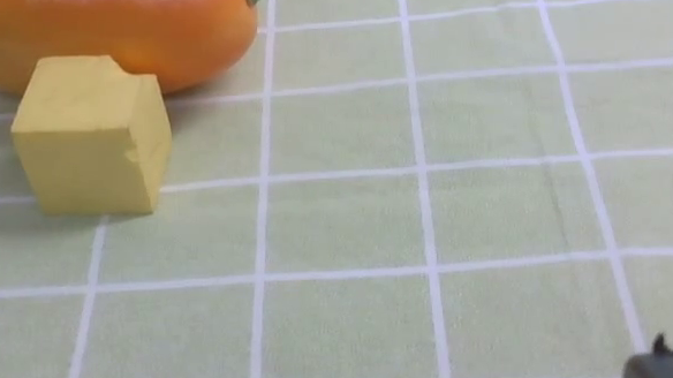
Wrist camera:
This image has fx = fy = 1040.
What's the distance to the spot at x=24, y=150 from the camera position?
0.30 m

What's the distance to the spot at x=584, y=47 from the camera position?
0.35 m

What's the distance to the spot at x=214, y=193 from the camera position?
0.32 m

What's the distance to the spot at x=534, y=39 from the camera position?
0.36 m

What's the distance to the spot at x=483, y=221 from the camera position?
0.30 m

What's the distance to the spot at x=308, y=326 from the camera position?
0.28 m

